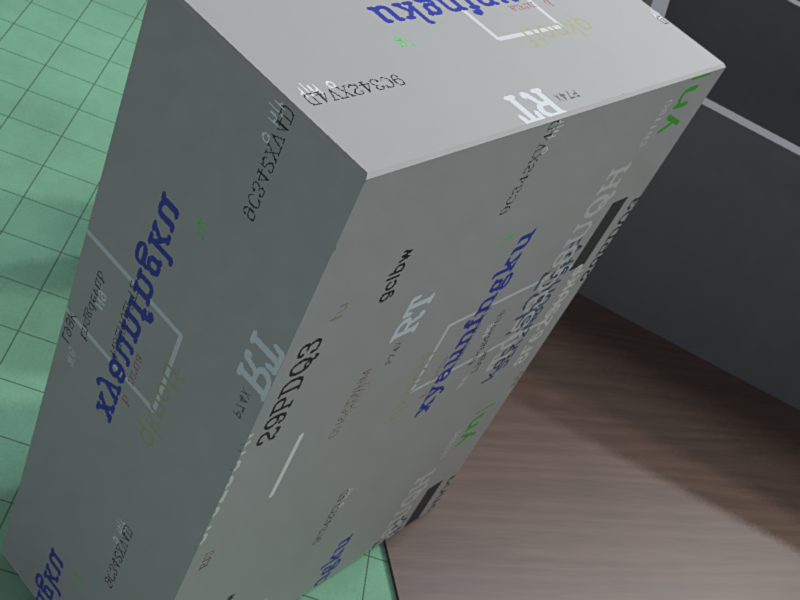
Range to point (x=227, y=577) in cm?
Answer:
30.9 cm
Range to point (x=492, y=561) in cm?
Answer:
42.5 cm
Range to point (x=437, y=270) in cm?
Answer:
25.9 cm
Range to point (x=699, y=97) in cm?
Answer:
30.8 cm
Range to point (x=721, y=88) in cm?
Answer:
69.1 cm
